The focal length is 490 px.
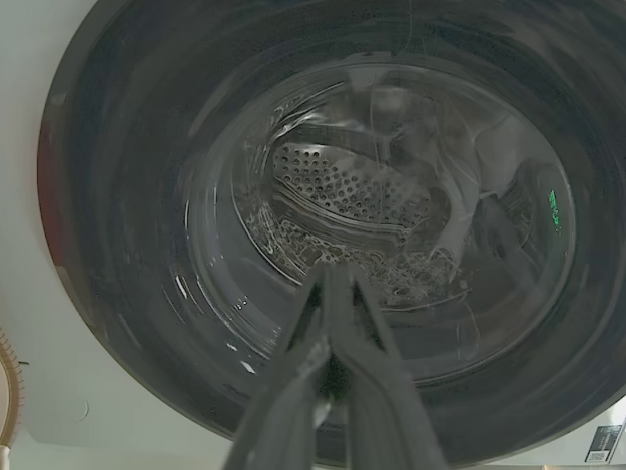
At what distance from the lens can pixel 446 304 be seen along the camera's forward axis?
43.1 cm

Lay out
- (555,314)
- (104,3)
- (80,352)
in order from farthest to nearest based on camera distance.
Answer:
1. (80,352)
2. (555,314)
3. (104,3)

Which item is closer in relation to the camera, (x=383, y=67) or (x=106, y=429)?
(x=383, y=67)

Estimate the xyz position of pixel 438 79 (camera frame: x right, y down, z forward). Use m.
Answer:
(0.082, -0.101, 0.321)

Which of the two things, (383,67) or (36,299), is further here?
(36,299)

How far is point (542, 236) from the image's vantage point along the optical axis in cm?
36.0

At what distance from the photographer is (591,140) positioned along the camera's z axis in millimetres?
301

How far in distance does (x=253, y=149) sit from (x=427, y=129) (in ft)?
0.430

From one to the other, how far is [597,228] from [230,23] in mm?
277

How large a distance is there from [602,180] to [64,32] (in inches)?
14.37

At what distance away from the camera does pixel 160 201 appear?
0.376m

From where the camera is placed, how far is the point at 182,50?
310mm

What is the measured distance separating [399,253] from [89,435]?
44.7 centimetres

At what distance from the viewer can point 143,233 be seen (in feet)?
1.259

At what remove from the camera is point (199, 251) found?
412 mm

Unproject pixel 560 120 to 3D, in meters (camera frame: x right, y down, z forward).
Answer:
(0.154, -0.071, 0.302)

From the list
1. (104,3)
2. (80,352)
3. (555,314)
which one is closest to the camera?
(104,3)

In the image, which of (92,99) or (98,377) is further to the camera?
(98,377)

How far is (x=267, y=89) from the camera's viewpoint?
343 mm

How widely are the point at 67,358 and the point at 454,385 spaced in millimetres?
391

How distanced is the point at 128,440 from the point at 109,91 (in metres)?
0.437

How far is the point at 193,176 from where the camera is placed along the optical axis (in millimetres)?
377

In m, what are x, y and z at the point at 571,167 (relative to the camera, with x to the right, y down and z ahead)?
(0.171, -0.044, 0.318)
